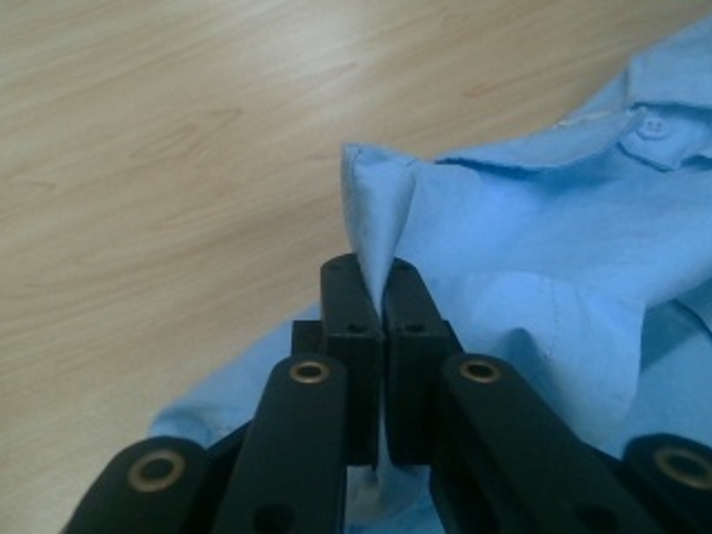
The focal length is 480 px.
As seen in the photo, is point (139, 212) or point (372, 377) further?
point (139, 212)

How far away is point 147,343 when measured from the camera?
0.592 ft

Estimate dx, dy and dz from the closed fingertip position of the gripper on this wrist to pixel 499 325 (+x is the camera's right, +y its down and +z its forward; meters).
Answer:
(0.035, 0.008, 0.011)

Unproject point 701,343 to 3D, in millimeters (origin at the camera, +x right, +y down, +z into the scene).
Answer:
(127, 28, 188)

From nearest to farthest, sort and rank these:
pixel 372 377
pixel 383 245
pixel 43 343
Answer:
pixel 372 377, pixel 383 245, pixel 43 343

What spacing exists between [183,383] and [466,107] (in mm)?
193

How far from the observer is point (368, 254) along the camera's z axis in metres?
0.10

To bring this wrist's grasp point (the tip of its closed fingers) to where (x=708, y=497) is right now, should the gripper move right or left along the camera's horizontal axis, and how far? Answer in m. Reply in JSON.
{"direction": "right", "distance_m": 0.037}

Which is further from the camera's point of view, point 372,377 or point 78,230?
point 78,230

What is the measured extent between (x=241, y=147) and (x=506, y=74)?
15.1cm

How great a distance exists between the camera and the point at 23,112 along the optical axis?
24.1 centimetres

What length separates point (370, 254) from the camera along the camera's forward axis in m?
0.10

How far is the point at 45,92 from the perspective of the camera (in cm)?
24.9

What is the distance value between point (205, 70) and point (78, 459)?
0.21m

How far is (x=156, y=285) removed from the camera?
0.634 feet

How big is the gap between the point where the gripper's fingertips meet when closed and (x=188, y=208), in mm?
132

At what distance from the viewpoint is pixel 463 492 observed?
6.8 cm

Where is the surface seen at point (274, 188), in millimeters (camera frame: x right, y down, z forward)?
(-38, -37, 223)

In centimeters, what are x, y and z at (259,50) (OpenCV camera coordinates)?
(-5.6, -12.6, 27.5)

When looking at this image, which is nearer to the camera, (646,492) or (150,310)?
(646,492)

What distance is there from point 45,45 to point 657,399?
0.35 m

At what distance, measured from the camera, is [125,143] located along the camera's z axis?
233 mm

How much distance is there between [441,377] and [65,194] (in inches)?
8.36

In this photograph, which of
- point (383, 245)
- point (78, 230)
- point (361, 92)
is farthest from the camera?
point (361, 92)

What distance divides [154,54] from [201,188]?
4.31 inches

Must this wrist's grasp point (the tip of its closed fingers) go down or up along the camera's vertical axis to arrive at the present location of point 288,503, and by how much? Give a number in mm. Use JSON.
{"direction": "down", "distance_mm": 18}

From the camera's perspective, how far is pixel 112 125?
23.9 cm
